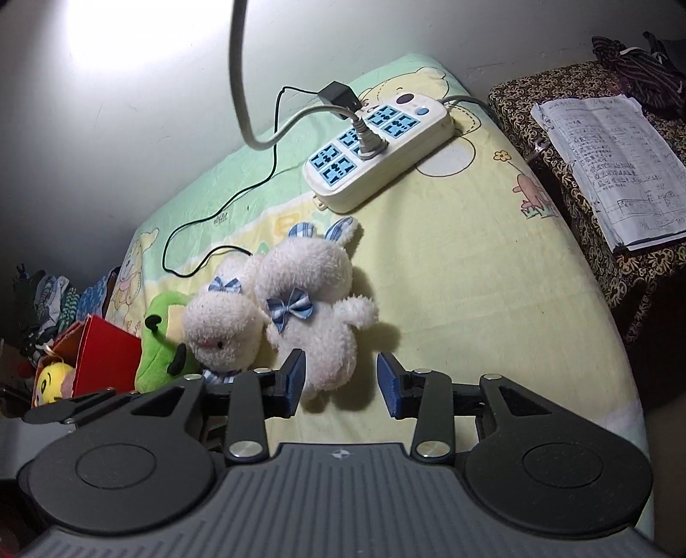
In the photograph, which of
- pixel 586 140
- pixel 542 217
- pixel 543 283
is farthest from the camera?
pixel 586 140

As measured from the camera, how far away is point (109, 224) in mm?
697

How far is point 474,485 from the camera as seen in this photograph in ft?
0.145

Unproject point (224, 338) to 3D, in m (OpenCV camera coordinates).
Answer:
(-0.101, 0.051, 0.258)

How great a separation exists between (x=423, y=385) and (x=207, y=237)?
1.474 ft

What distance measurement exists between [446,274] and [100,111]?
70.3cm

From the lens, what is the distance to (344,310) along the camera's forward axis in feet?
0.750

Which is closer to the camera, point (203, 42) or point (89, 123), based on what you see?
point (203, 42)

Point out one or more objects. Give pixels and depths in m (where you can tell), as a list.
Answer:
- green plush [157, 356]: 0.259 m
- yellow plush [51, 379]
- notebook [608, 171]
- white power strip [390, 162]: 0.307 m
- red container [107, 351]: 0.264 m

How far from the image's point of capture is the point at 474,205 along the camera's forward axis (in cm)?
26.1

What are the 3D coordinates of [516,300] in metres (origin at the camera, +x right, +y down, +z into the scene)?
(0.125, 0.016, 0.206)

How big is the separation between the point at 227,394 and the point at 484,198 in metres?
0.258

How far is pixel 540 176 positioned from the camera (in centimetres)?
43.5

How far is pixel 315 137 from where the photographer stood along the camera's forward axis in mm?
455

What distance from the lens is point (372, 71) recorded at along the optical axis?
481mm

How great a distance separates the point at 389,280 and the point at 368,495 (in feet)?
0.754

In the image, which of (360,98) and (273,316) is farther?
(360,98)

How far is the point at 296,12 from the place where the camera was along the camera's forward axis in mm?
388
